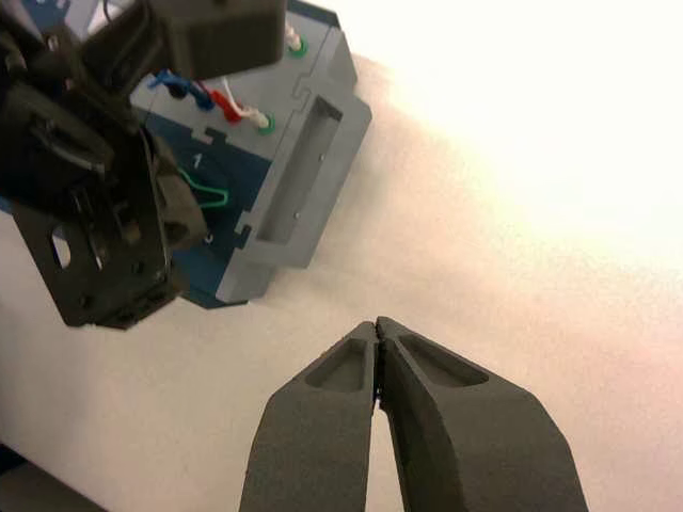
Input: how far apart the surface at <108, 403> and the surface at <234, 114>
Output: 28.9 centimetres
Input: Length of the straight line joining the surface at <435, 373> and the surface at <58, 90>?
Output: 15.6 centimetres
Input: Which sits further from the lens, the surface at <18, 412> or the surface at <58, 90>?
Output: the surface at <18, 412>
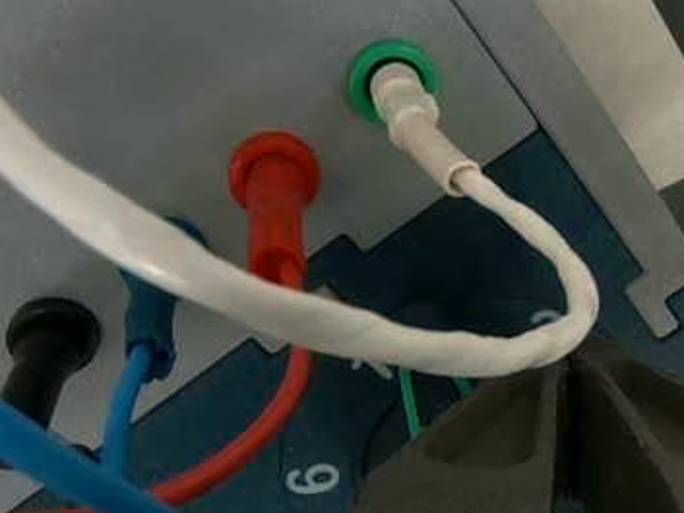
Input: how far apart the surface at <219, 74> and the surface at <355, 153>
Output: 2.4 centimetres
Input: Length of the straight line joining the surface at <545, 136> and the surface at <268, 159>?
Output: 4.5 centimetres
Input: Which sits further from the lens, the surface at <400, 401> or the surface at <545, 136>?
Output: the surface at <400, 401>
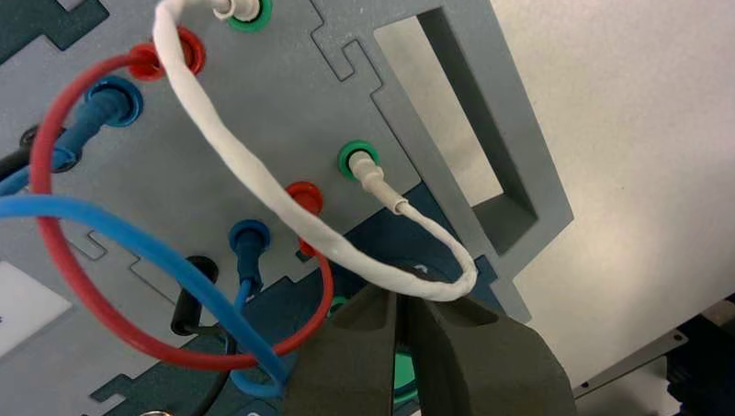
Input: how far apart the surface at <603, 88> and the surface at <711, 37>
Output: 7.7 centimetres
Input: Length of the straight line joining the surface at <665, 396> and the surface at <652, 348>?
Output: 10.1 centimetres
Input: Which sits further from the lens, the surface at <711, 37> or the surface at <628, 279>?
Output: the surface at <628, 279>
